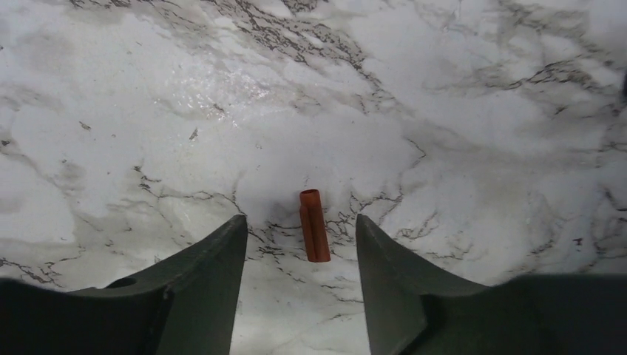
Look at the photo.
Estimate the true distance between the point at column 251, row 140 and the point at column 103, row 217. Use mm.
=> 92 millimeters
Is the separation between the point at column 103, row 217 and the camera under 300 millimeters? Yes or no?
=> Yes
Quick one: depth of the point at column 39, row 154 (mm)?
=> 166 millimeters
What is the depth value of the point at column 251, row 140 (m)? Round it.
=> 0.17 meters
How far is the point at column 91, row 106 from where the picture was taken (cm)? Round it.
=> 16 centimeters
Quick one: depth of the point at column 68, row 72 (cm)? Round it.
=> 16 centimeters
